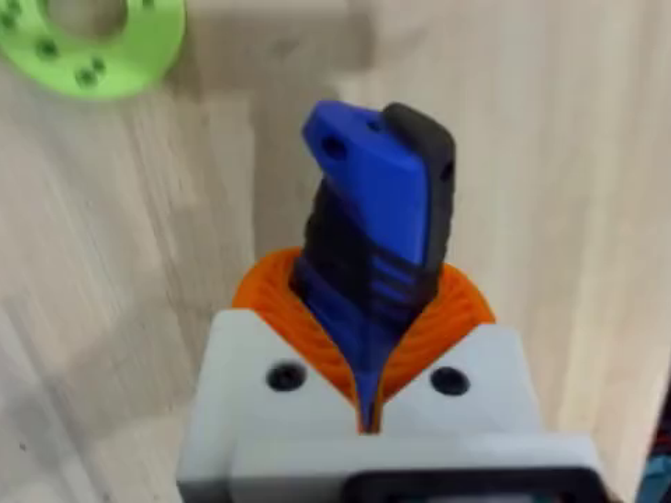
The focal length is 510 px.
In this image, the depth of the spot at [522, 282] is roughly 42.1 cm.
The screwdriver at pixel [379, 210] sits 15.2 cm from the camera.
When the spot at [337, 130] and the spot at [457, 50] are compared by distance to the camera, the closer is the spot at [337, 130].
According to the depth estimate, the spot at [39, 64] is 23.9 cm from the camera.
